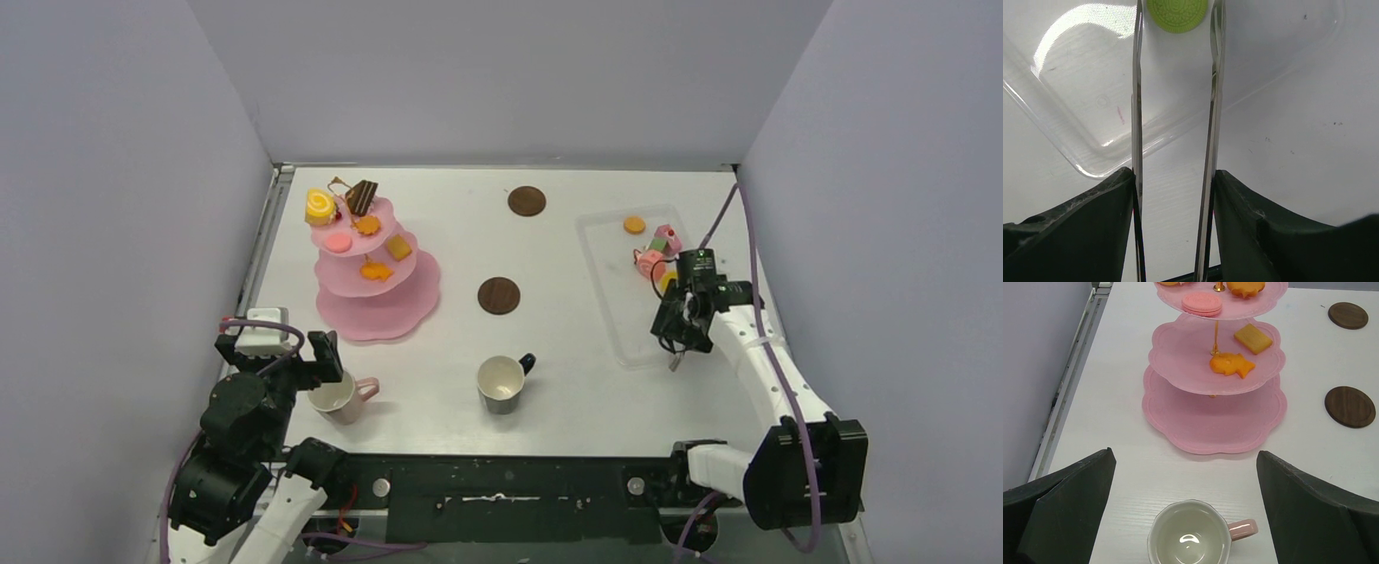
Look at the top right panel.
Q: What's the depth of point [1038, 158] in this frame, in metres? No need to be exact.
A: 0.23 metres
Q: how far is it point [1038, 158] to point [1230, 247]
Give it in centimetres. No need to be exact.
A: 21 centimetres
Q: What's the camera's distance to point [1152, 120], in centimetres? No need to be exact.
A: 23 centimetres
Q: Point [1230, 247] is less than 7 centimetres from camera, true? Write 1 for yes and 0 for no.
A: 0
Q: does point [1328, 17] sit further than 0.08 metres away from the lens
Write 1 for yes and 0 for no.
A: 1
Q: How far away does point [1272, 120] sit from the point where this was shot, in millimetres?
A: 233 millimetres
